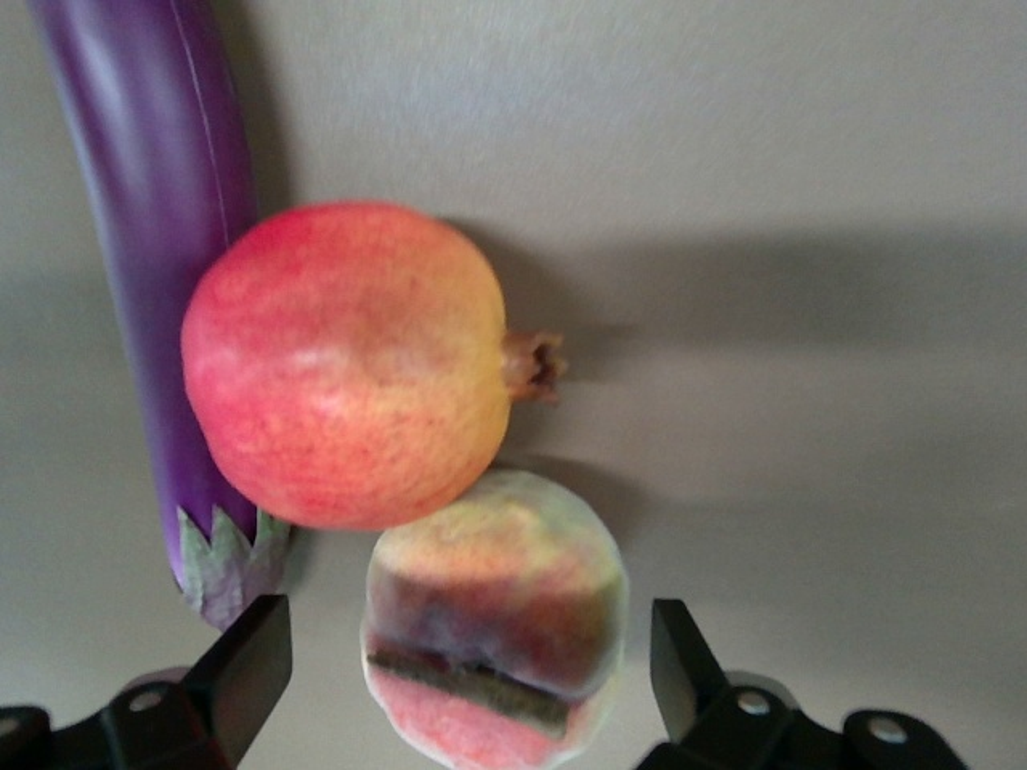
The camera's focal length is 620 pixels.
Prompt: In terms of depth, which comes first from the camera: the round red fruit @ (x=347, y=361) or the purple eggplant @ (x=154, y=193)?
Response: the round red fruit

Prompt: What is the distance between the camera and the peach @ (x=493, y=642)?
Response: around 14.6 centimeters

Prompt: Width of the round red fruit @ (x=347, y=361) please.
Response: around 7.6 centimeters

